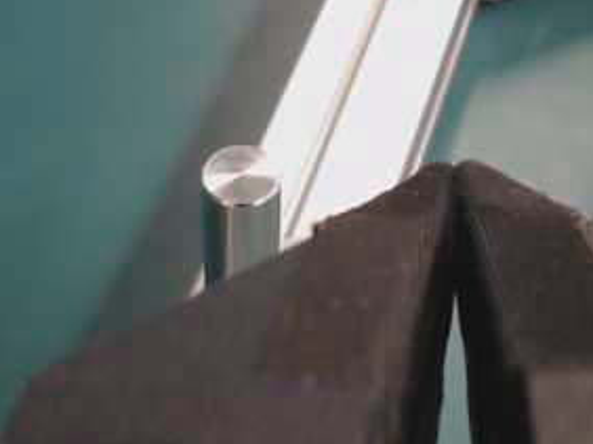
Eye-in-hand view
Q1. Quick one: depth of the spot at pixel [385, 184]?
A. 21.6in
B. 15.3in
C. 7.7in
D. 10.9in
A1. D.

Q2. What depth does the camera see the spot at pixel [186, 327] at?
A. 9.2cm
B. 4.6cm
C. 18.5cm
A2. A.

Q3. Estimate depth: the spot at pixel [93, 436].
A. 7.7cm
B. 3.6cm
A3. A.

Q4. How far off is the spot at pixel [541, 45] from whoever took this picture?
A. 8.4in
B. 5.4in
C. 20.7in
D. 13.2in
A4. D.

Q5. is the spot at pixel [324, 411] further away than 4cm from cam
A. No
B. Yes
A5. B.

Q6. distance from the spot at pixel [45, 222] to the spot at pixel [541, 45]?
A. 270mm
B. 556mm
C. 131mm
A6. C.

